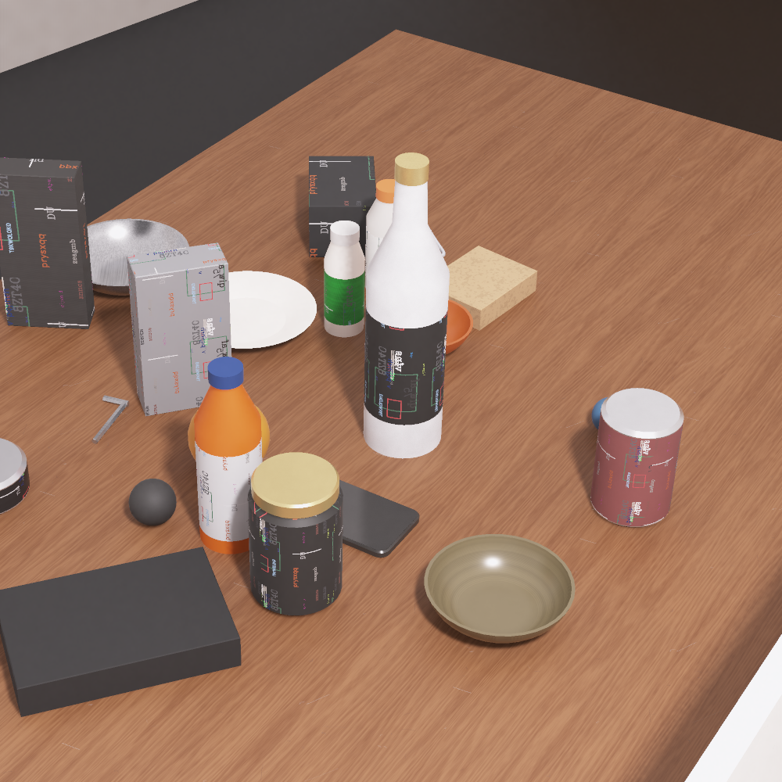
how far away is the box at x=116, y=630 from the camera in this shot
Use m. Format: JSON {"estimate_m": 1.41}
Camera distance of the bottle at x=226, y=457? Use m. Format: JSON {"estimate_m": 1.47}
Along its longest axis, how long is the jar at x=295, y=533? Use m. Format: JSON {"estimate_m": 0.14}
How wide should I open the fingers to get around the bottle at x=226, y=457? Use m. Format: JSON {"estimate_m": 0.06}
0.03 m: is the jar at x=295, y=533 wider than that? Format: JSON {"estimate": true}
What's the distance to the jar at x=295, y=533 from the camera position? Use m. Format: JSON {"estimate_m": 1.41}
